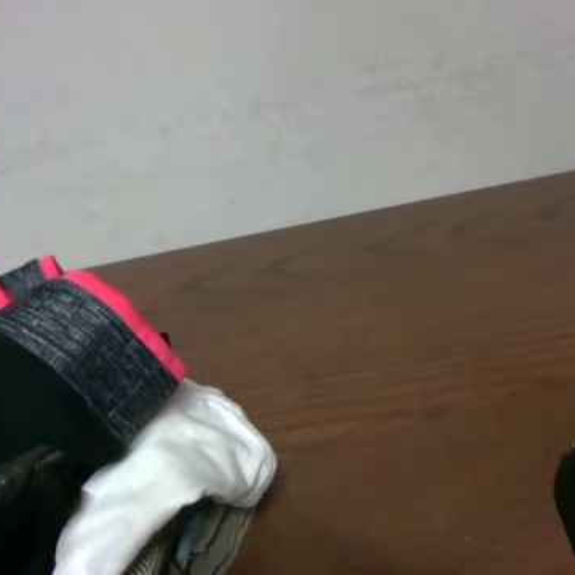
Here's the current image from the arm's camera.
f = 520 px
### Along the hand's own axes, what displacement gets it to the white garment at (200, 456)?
left by 2.1 inches / down by 4.1 inches / forward by 4.4 inches

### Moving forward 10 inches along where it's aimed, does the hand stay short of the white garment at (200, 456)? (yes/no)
no

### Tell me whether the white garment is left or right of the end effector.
left

